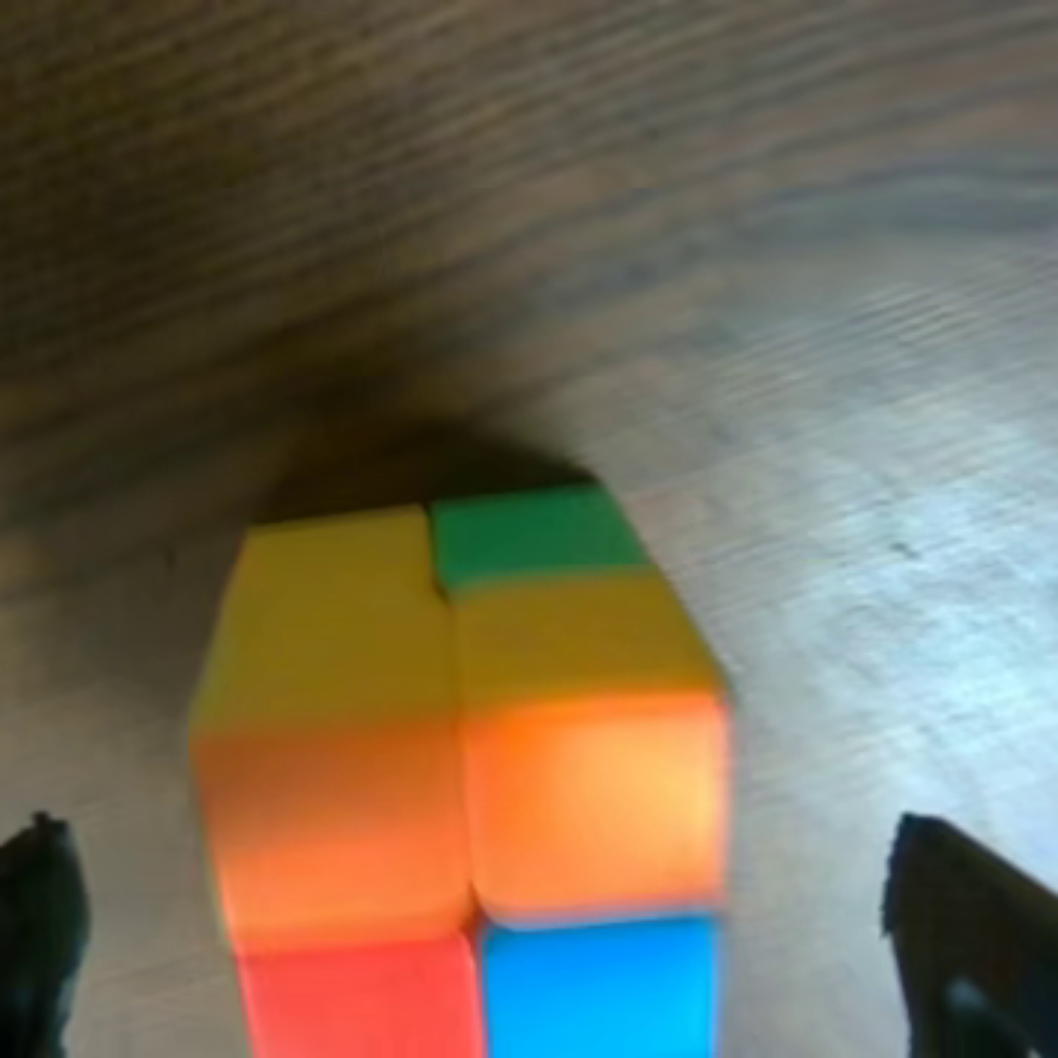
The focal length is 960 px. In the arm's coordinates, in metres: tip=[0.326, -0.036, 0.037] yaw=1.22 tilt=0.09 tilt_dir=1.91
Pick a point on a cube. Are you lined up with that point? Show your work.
Cube: pixel (598, 988)
Spot straight below the gripper: (459, 875)
Error right in the image ~ 0.013 m
Error up in the image ~ -0.010 m
Image right, in the arm's axes = (cos(yaw), sin(yaw)) = (cos(1.22), sin(1.22)) = (0.344, 0.939)
Image up, in the arm's axes = (-sin(yaw), cos(yaw)) = (-0.939, 0.344)
Move = error right * image right + error up * image up = 0.013 * (0.344, 0.939) + (-0.010) * (-0.939, 0.344) = (0.014, 0.009) m
Target = tip + move = (0.326, -0.036) + (0.014, 0.009) = (0.340, -0.027) m
Length of the move = sqrt(0.014**2 + 0.009**2) = 0.017 m
Lined up (within 0.02 m)? 0.017 < 0.02, so yes
